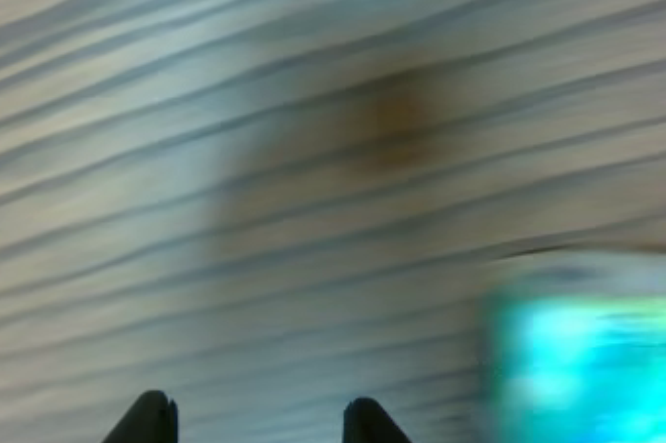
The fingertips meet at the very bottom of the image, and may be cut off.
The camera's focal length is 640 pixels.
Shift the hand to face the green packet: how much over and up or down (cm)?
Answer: 6.9 centimeters to the right and 0.0 centimeters up, roughly.
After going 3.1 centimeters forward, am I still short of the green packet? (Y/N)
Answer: N
